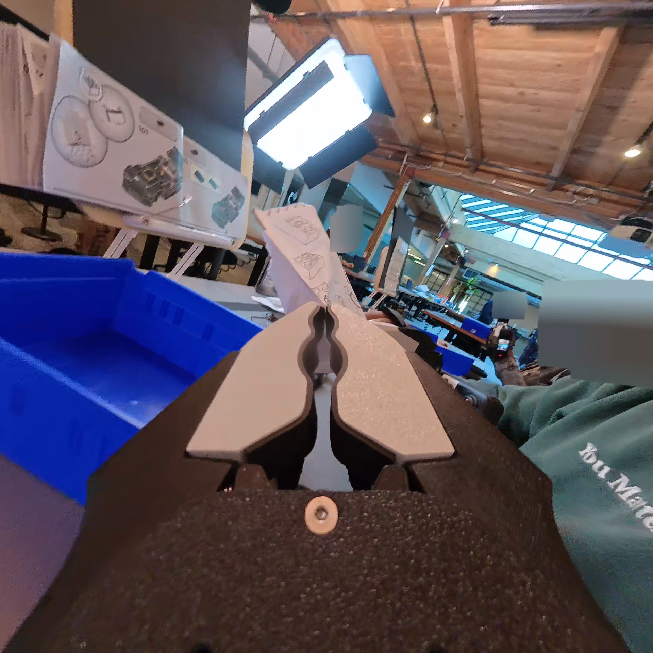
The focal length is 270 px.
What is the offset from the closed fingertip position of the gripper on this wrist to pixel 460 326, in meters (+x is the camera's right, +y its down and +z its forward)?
(1.576, 0.007, 3.072)

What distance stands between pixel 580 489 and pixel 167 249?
382.2 cm

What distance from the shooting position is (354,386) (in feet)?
0.266

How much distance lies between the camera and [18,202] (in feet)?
9.021

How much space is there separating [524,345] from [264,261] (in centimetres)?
405.0

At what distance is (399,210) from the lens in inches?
57.42

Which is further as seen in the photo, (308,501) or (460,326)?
(460,326)

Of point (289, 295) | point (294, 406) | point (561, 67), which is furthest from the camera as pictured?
point (561, 67)

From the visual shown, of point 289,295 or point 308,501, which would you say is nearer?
point 308,501

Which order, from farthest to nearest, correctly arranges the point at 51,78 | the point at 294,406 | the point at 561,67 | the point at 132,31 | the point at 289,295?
the point at 561,67 > the point at 132,31 > the point at 51,78 > the point at 289,295 > the point at 294,406

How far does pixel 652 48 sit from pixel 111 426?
13.784ft

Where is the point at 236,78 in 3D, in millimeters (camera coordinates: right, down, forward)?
(-161, -446, 493)

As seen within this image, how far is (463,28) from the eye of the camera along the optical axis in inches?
104.92

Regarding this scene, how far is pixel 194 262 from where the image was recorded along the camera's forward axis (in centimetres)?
284.8

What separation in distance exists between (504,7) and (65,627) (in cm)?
339.1

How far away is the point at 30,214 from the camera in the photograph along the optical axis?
2.604 meters

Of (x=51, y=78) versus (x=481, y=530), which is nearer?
(x=481, y=530)

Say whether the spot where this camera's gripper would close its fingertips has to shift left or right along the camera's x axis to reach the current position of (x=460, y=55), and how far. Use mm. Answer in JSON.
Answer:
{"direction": "right", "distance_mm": 1394}

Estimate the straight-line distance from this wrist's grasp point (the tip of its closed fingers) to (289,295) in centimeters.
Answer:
2.2

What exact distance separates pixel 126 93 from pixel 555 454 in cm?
61.6

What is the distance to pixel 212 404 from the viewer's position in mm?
74

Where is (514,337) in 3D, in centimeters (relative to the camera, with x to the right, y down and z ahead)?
(72.9, 4.3, 106.2)

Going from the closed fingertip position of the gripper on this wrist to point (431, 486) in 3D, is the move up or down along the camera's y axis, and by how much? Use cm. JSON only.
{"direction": "down", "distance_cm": 4.3}

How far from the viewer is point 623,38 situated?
226.4 cm

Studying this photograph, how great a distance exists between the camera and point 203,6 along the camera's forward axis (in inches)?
15.74

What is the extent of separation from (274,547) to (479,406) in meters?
0.282

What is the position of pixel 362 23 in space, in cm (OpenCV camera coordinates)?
(41.3, -351.9, 318.7)
